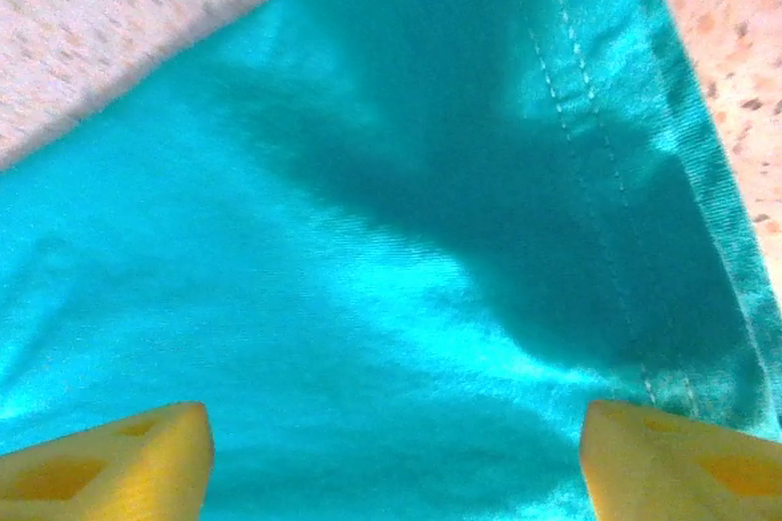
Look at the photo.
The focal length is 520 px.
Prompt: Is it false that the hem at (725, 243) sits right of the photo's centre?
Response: No

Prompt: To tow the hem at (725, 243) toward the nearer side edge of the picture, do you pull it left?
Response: No

